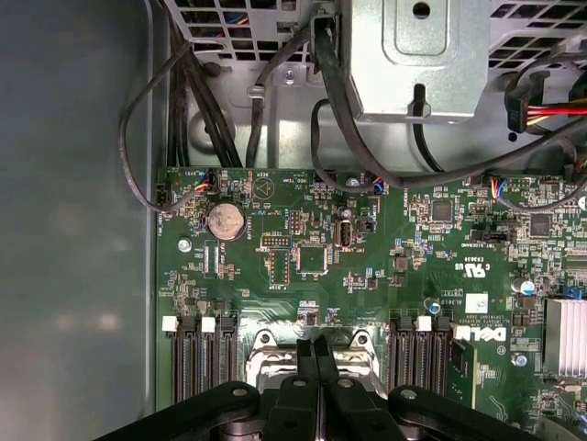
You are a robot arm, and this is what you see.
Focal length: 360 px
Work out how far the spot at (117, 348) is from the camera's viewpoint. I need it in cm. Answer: 16.6 centimeters
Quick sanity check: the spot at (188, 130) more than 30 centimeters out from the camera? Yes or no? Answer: no
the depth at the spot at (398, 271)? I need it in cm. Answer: 20.9 centimeters
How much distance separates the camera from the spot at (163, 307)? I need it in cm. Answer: 20.6 centimeters
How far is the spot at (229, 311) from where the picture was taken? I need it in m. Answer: 0.207 meters
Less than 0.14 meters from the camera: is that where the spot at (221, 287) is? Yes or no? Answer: no
